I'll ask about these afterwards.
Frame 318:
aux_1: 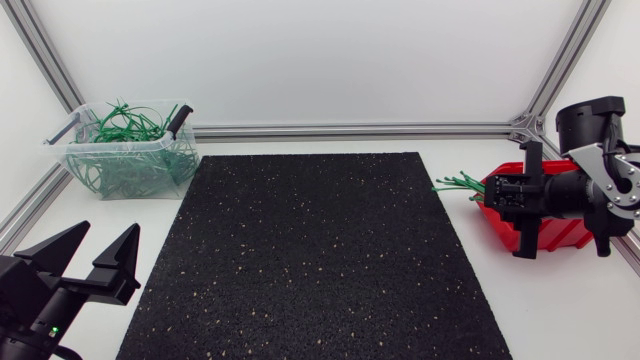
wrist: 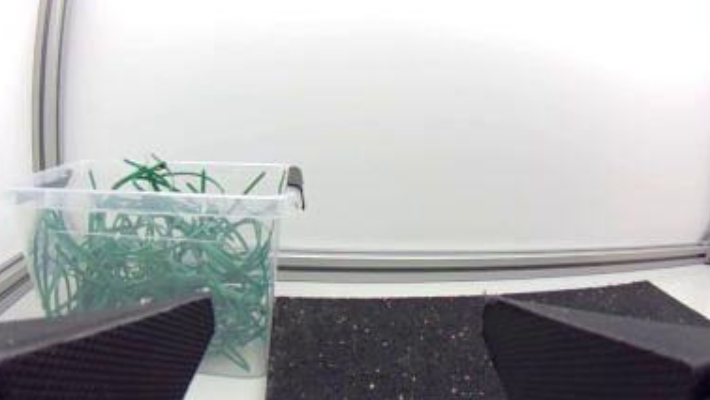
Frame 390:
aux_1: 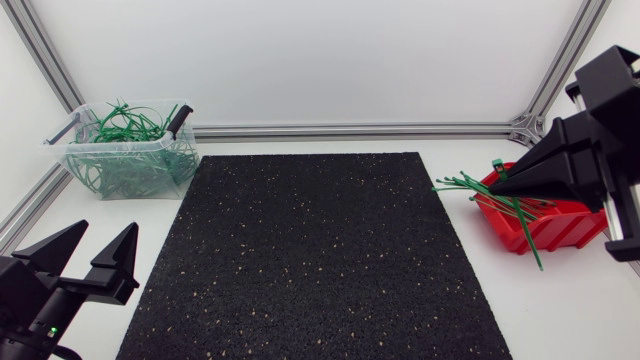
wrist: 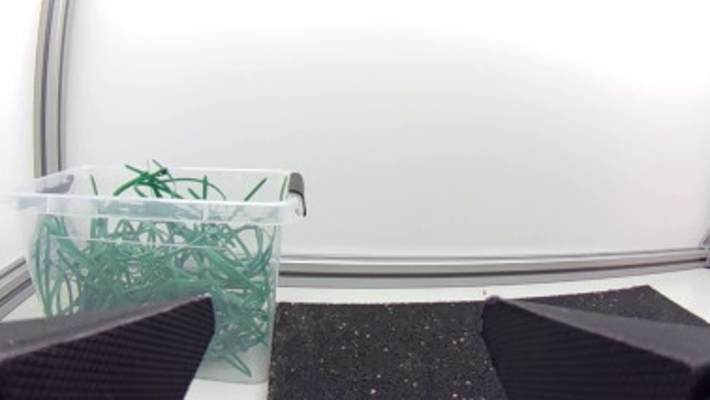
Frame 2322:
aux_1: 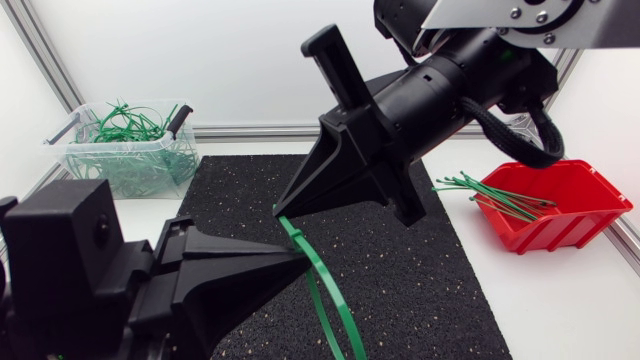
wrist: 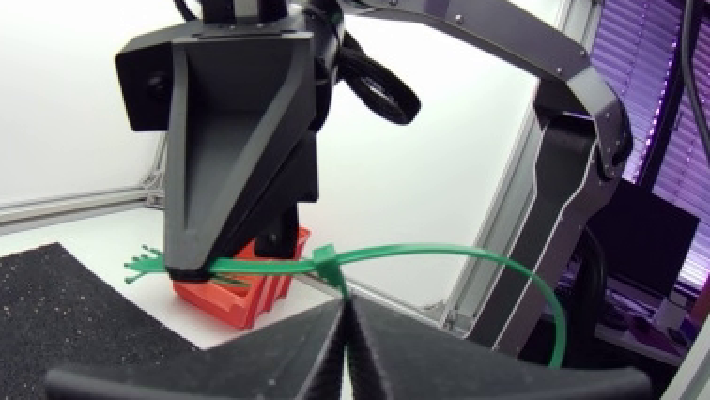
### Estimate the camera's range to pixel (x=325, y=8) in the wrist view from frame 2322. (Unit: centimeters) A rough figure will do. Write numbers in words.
twenty-two centimetres

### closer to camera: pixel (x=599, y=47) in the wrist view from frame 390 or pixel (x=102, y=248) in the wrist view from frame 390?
pixel (x=102, y=248) in the wrist view from frame 390

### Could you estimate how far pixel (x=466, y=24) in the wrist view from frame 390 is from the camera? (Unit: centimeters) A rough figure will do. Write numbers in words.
sixty centimetres

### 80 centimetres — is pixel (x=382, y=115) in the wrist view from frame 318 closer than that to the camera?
yes

